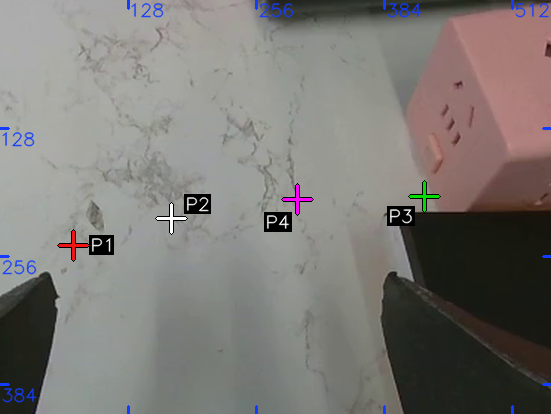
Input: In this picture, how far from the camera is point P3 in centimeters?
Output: 23.7 cm from the camera.
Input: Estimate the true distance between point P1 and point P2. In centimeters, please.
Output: Close to 3.9 cm.
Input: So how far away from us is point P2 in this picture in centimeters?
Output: About 22.6 cm.
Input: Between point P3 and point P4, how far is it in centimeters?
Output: 5.0 cm or so.
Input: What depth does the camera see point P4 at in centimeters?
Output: It's 23.3 cm away.
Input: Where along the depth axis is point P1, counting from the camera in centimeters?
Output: Close to 21.8 cm.
